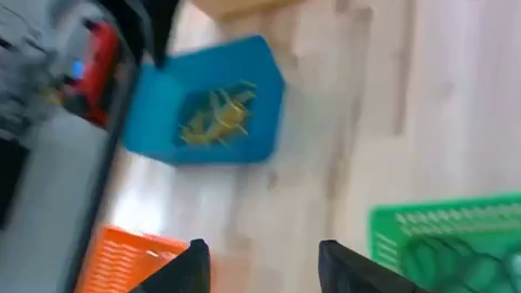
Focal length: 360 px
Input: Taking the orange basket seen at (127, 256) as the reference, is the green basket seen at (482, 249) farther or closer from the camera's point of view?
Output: closer
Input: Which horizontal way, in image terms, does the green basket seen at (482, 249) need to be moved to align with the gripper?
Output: left
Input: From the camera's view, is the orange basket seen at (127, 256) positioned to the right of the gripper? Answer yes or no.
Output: No.
